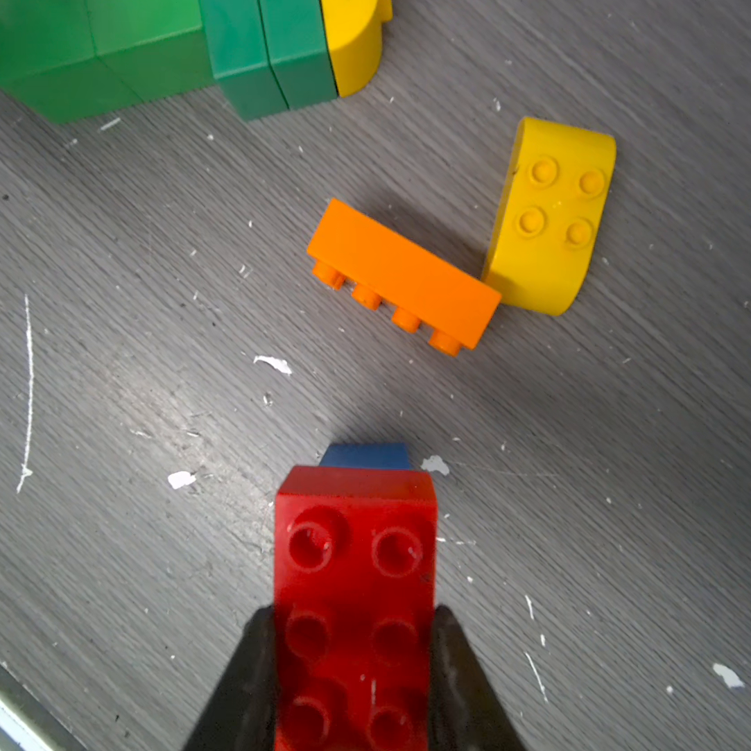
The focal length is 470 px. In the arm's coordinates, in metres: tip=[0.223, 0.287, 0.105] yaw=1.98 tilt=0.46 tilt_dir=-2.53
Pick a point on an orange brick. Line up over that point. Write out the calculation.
Orange brick: at (397, 274)
Where the gripper would land: (361, 629)
Error right in the image ≈ 0.005 m
Error up in the image ≈ 0.076 m
Image right, in the arm's axes = (cos(yaw), sin(yaw)) = (cos(1.98), sin(1.98)) = (-0.398, 0.917)
Image up, in the arm's axes = (-sin(yaw), cos(yaw)) = (-0.917, -0.398)
Move = error right × image right + error up × image up = 0.005 × (-0.398, 0.917) + 0.076 × (-0.917, -0.398) = (-0.072, -0.026) m
Target = tip + move = (0.223, 0.287) + (-0.072, -0.026) = (0.151, 0.261) m
Distance to move = √((-0.072)² + (-0.026)²) = 0.077 m
Lined up before the move (within 0.02 m)? 0.077 ≥ 0.02, so no
